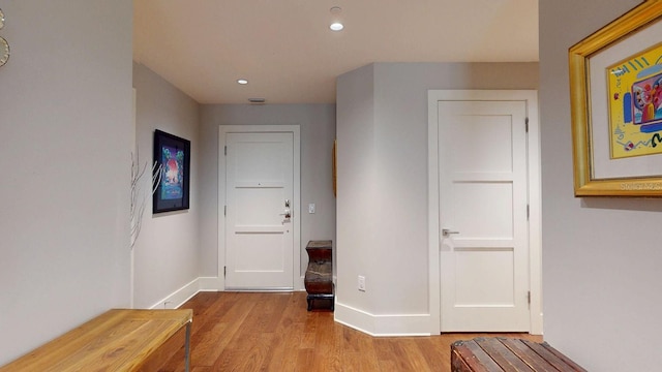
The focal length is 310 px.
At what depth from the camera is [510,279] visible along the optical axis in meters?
2.74

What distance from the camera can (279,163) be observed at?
4062 mm

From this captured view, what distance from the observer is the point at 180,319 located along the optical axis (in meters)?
1.32

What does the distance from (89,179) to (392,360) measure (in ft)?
7.34

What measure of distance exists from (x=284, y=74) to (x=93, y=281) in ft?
7.70

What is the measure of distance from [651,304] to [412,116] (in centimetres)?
214

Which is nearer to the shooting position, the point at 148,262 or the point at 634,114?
the point at 634,114

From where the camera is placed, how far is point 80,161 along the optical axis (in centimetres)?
127

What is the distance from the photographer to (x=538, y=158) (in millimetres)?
2727

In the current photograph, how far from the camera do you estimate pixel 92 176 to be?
1337 mm

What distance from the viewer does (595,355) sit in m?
1.01

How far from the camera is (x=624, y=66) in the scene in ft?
2.97

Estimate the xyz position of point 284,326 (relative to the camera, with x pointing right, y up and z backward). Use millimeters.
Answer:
(-435, -1324, -2926)

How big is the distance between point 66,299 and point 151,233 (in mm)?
1845

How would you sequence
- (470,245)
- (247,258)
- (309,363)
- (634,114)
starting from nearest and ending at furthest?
1. (634,114)
2. (309,363)
3. (470,245)
4. (247,258)

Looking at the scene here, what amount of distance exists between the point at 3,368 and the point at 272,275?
315cm

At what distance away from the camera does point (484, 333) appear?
8.95 ft

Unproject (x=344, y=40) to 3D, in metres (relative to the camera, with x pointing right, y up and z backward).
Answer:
(0.11, 1.10, -2.35)

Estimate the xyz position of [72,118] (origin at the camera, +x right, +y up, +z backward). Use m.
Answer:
(-1.02, 0.27, -1.22)

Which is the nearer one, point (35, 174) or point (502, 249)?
point (35, 174)

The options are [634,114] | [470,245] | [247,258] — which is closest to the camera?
[634,114]

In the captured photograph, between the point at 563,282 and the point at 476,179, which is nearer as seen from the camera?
the point at 563,282

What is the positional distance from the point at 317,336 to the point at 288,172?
2061 millimetres
